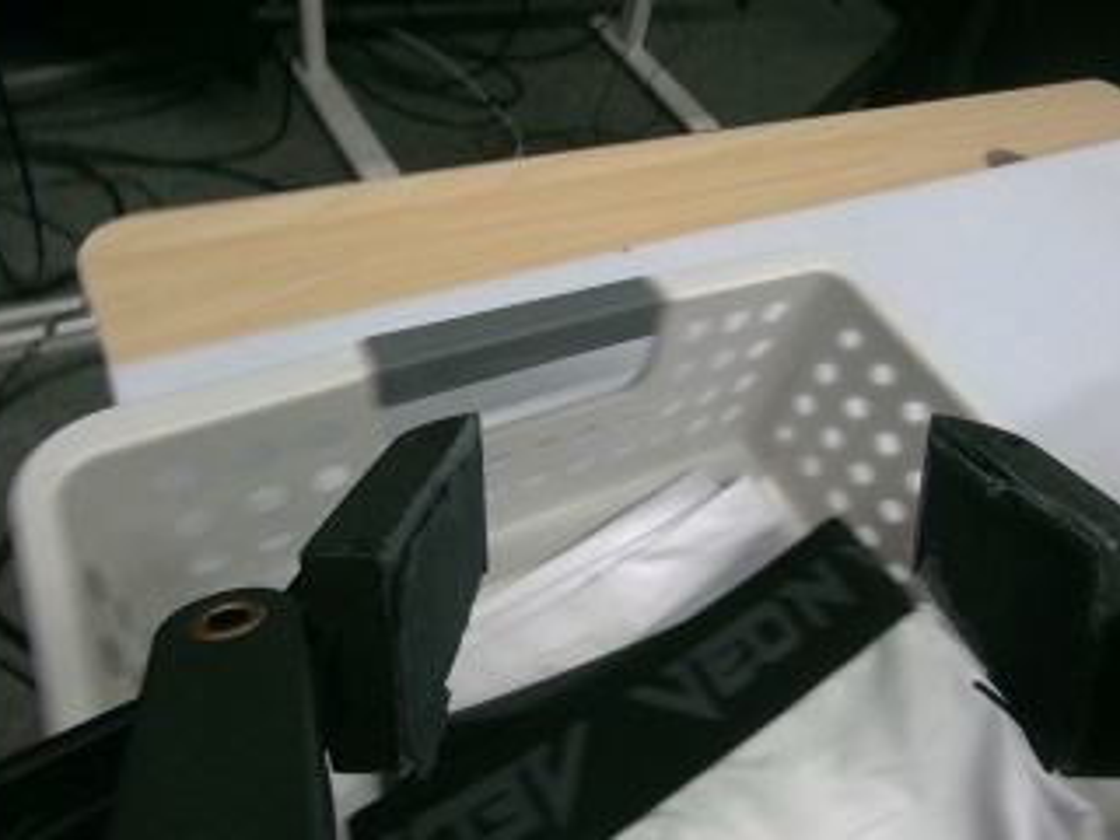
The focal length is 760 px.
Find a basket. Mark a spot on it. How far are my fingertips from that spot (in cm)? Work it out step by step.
Where the fingertips would meet: pixel (702, 470), depth ≈ 11.4 cm
Basket: pixel (733, 372), depth ≈ 24.4 cm
Forward = object depth - fingertip depth = 24.4 - 11.4 = 13.0 cm
Right of the fingertips ≈ 2.1 cm
Down from the fingertips ≈ -2.3 cm
Straight-line distance = sqrt(forward^2 + right^2 + down^2) = sqrt(13.0^2 + 2.1^2 + (-2.3)^2) = 13.4 cm
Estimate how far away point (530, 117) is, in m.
1.597
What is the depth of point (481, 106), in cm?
157.9
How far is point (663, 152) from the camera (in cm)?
44.0
